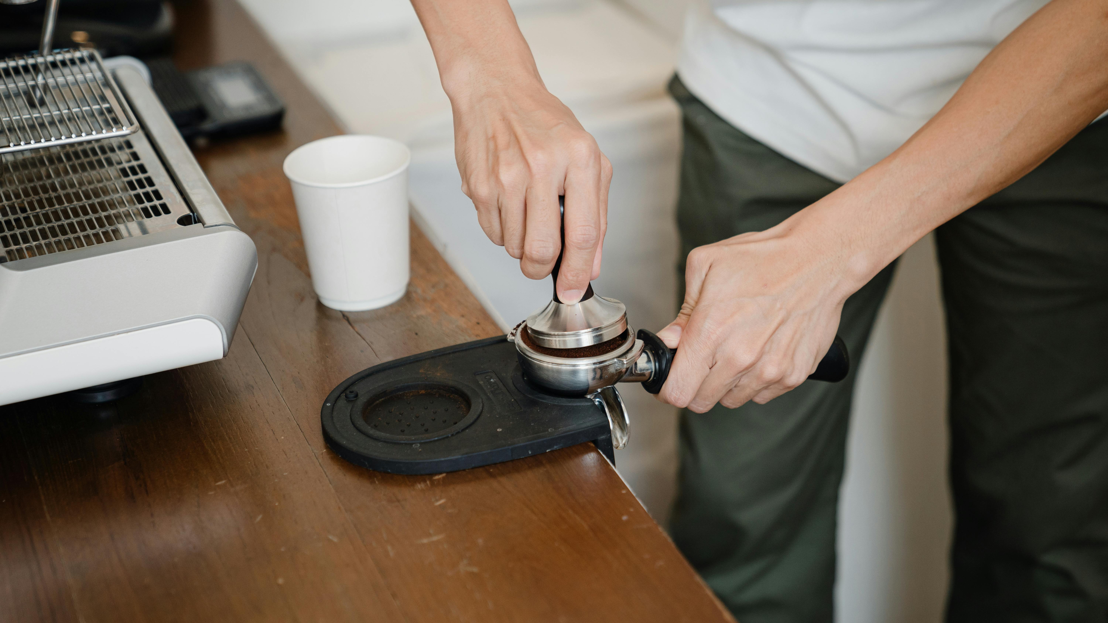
I'm about to grab the white paper cup at (353,219). How wide is it in cm?
=> Approx. 6.6cm.
I'm about to grab the portafilter at (607,353). How wide is it in cm?
=> Approx. 7.8cm.
I'm about to grab the black portafilter handle at (666,358). How wide is it in cm?
=> Approx. 2.8cm.
What is the real-world size of the black portafilter handle at (666,358) at its longest in cm?
=> Approx. 12.1cm.
What is the length of the white paper cup at (353,219) at its widest or tallest, whichever is longer in cm?
=> Approx. 10.8cm.
What's the distance from my viewpoint to the black portafilter handle at (666,358) in cm?
=> Approx. 66.3cm.
Along the viewing direction, how far away is the white paper cup at (353,219) in cm?
=> Approx. 69.9cm.
